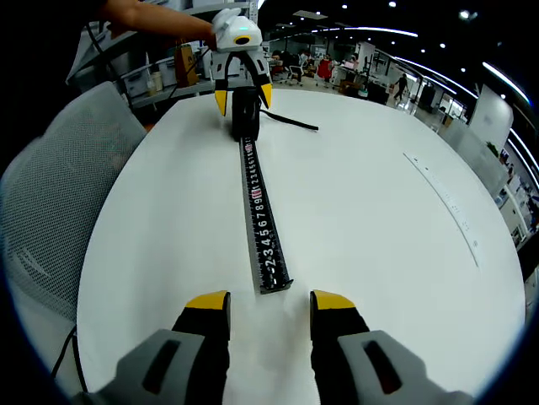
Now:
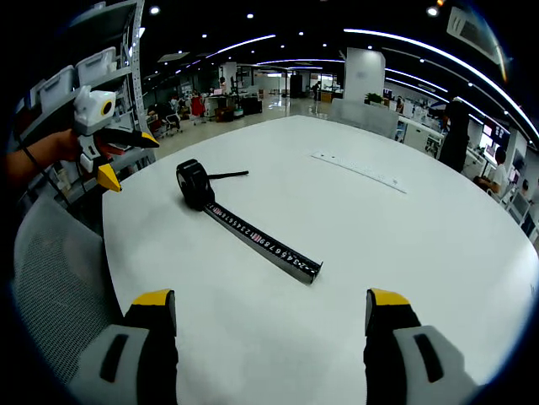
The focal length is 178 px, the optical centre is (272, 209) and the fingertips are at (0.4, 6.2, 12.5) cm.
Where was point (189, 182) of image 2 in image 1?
[240, 106]
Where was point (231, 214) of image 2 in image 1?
[256, 156]
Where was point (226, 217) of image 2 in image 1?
[251, 157]
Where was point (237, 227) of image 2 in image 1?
[249, 171]
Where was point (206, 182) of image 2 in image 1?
[254, 111]
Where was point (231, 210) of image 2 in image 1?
[265, 154]
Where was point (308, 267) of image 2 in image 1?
[274, 271]
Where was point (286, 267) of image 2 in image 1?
[251, 252]
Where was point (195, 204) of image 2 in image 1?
[235, 133]
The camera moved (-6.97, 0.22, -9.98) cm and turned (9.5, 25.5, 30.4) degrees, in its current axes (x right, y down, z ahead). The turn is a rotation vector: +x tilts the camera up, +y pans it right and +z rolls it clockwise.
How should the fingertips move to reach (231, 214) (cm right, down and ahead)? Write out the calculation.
Match in image 1: (256, 156)
Lens distortion: small
With the camera's turn undone = (256, 156) rotated by (-9.5, -25.5, -30.4) degrees = (150, 220)
Parallax in x = 150 − 231 = -81 px
Pixels from centre = 150 − 272 = -122 px
Depth = (focal length × move right − pixels from centre × move ahead) ÷ parallax = (178 × (-6.97) − (-122) × (-9.98)) ÷ (-81) = (-1240.66 − 1217.56) ÷ (-81) = -2458.22 ÷ (-81) = 30.3 cm
Right of the camera ≈ -7.2 cm
Down from the camera ≈ 1.0 cm
Offset = (right, down, depth) − fingertips = (-7.2, 1.0, 30.3) − (0.4, 6.2, 12.5) = (-7.6, -5.2, 17.8) cm
Would closing now pinch that exact spot? no
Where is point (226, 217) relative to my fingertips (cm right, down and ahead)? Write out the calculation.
Match in image 1: (251, 157)
Lens distortion: small
With the camera's turn undone = (251, 157) rotated by (-9.5, -25.5, -30.4) degrees = (144, 224)
Parallax in x = 144 − 226 = -82 px
Pixels from centre = 144 − 272 = -128 px
Depth = (focal length × move right − pixels from centre × move ahead) ÷ parallax = (178 × (-6.97) − (-128) × (-9.98)) ÷ (-82) = (-1240.66 − 1277.44) ÷ (-82) = -2518.1 ÷ (-82) = 30.7 cm
Right of the camera ≈ -8.1 cm
Down from the camera ≈ 1.4 cm
Offset = (right, down, depth) − fingertips = (-8.1, 1.4, 30.7) − (0.4, 6.2, 12.5) = (-8.5, -4.8, 18.2) cm
Would closing now pinch that exact spot? no
